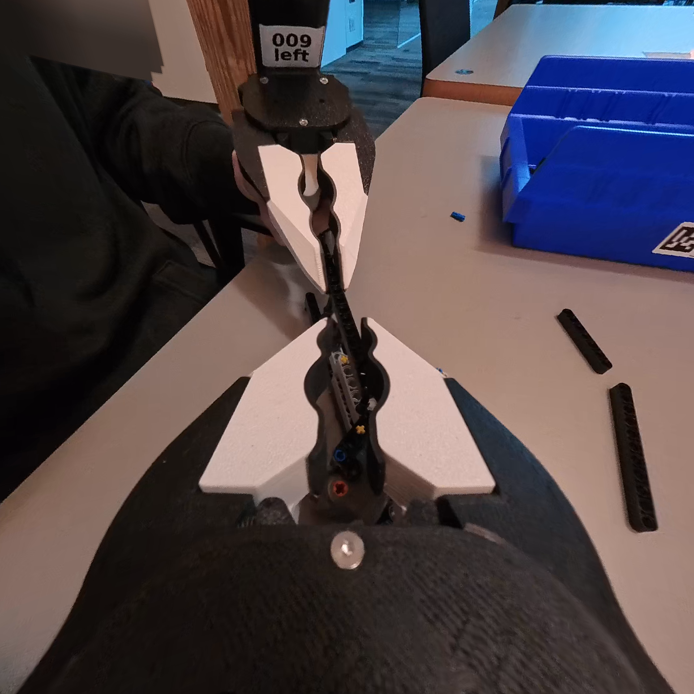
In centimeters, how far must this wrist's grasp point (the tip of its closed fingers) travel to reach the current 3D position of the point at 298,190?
9.1

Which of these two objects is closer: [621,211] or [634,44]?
[621,211]

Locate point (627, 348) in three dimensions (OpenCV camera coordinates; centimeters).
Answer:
(20.7, 0.1, 21.5)

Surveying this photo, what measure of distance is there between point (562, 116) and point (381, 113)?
292.1 centimetres

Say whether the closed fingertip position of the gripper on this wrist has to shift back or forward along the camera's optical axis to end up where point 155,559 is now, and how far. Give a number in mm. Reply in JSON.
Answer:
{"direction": "back", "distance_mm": 101}

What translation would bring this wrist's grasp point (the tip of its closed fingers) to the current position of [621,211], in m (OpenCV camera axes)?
(0.221, -0.094, 0.081)

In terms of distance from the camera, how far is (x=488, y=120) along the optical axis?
48.4 centimetres

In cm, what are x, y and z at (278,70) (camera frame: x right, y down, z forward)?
(-4.6, -18.8, 19.8)

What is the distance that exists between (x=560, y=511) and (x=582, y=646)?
0.023 metres

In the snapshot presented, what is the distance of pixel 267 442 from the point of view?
2.87 inches

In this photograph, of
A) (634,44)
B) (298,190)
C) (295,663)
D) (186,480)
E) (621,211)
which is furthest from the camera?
(634,44)

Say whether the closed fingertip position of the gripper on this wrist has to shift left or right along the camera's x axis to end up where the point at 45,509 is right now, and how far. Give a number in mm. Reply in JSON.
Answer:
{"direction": "left", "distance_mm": 165}

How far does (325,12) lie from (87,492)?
30.6 cm

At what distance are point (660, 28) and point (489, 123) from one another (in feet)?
2.861

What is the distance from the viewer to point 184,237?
1.525 metres

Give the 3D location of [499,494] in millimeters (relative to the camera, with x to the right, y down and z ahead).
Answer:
(33, 31, 62)

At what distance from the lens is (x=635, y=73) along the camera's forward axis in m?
0.305

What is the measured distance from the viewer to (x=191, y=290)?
0.281m

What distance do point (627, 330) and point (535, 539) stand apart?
253 mm

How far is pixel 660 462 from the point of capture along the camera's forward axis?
0.553ft

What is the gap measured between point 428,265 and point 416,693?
0.275 m

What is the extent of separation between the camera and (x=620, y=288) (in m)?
0.251

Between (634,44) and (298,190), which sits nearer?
(298,190)

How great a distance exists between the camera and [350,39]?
3.907m

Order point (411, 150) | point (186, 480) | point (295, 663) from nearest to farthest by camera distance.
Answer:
point (295, 663), point (186, 480), point (411, 150)

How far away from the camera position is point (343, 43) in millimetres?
3785

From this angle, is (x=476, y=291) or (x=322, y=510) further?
(x=476, y=291)
